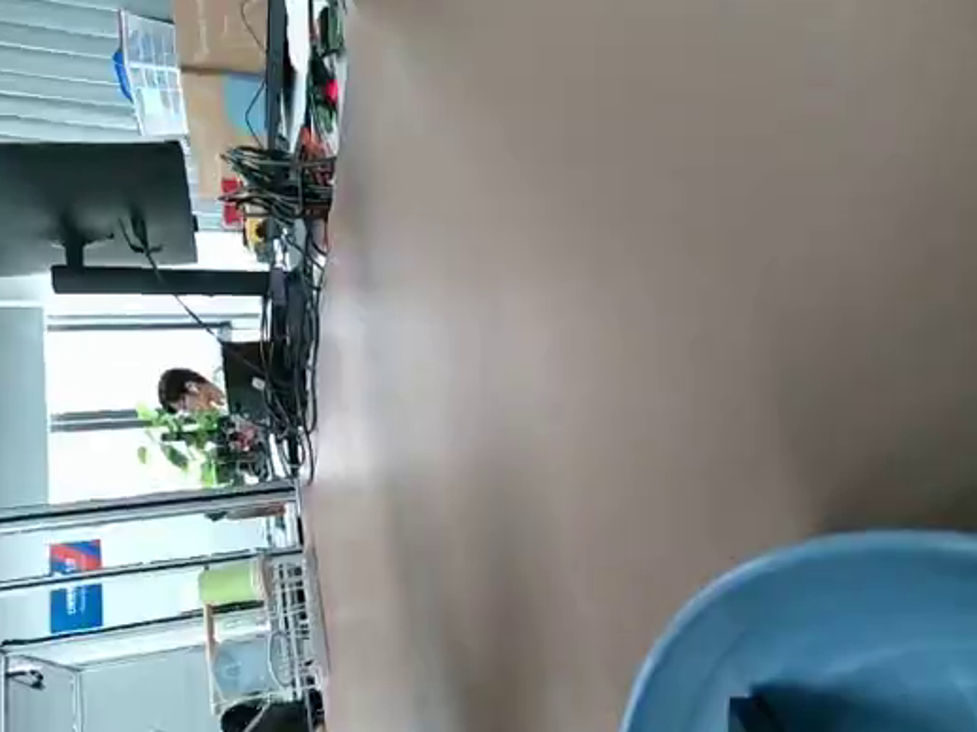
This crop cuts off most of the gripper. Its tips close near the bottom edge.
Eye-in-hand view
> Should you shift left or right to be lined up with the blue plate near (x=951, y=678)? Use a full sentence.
Aligning the TCP with the blue plate near (x=951, y=678) requires a shift to the right.
